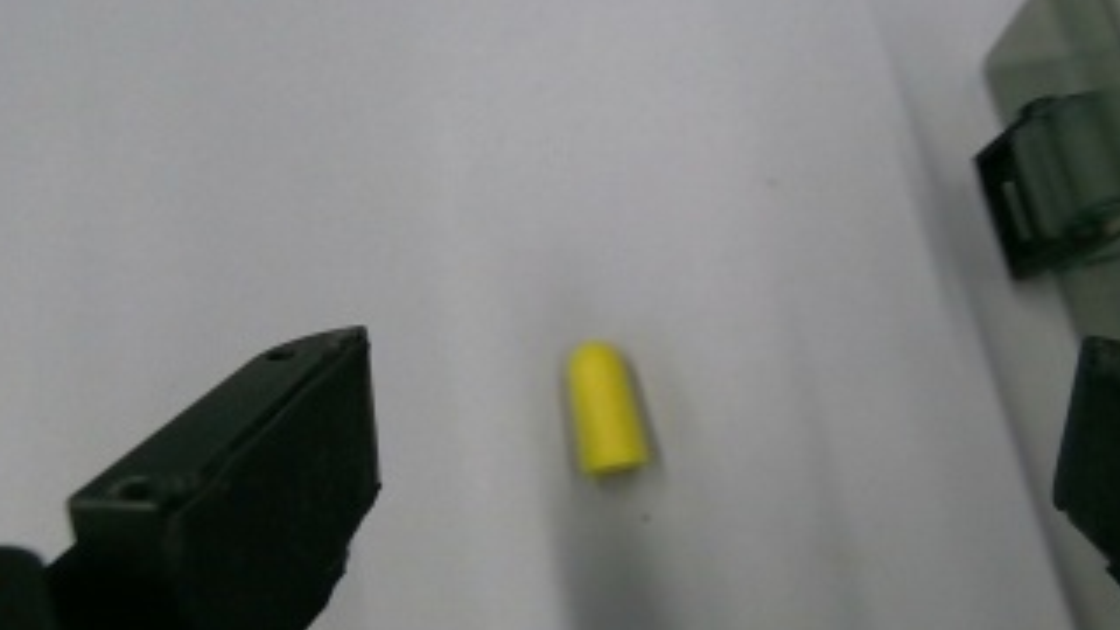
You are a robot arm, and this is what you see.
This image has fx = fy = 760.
**So how long's the small yellow cylinder in centimetres?**
2.5 cm

**Planning a pinch grasp on the small yellow cylinder: how wide is it in centimetres?**
1.2 cm

